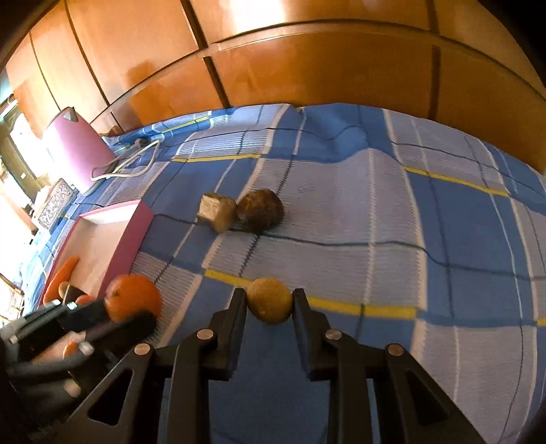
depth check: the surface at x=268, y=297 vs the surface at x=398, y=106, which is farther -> surface at x=398, y=106
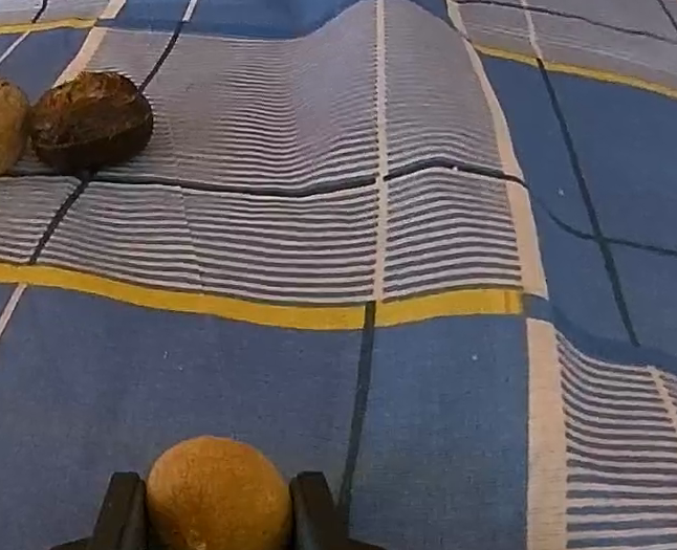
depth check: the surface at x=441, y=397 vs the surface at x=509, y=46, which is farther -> surface at x=509, y=46
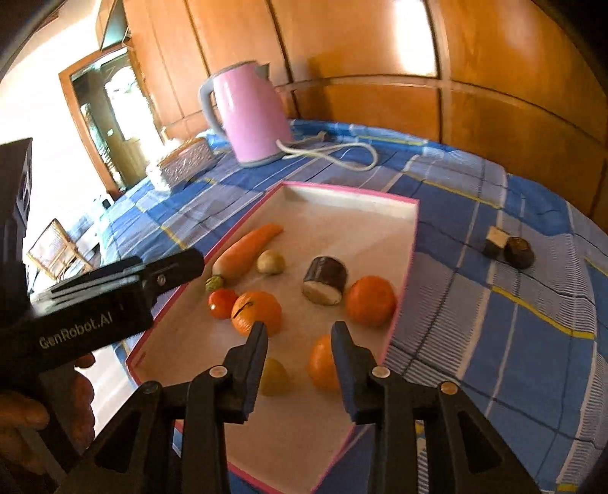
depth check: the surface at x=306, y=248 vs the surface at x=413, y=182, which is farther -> surface at x=413, y=182
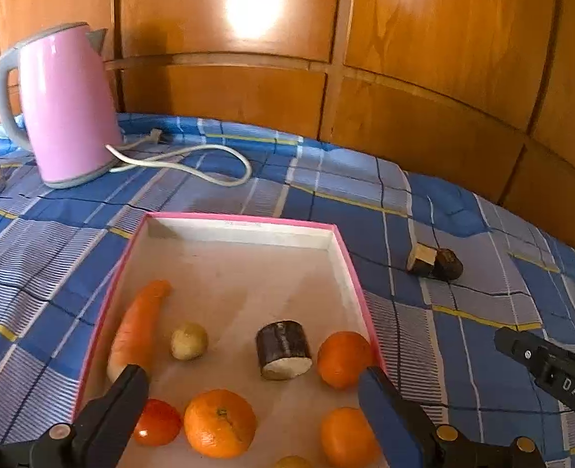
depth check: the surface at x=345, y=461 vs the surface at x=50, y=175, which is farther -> surface at x=50, y=175
